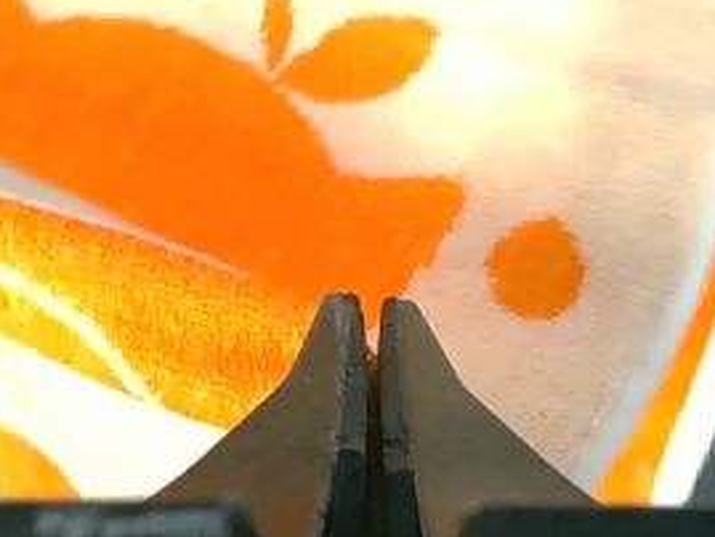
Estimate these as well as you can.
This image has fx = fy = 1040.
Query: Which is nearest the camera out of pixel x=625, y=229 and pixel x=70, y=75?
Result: pixel x=625, y=229
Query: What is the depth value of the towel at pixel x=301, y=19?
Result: 0.230 metres
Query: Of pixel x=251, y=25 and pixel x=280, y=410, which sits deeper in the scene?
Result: pixel x=251, y=25
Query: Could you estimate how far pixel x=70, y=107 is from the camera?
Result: 0.240 metres
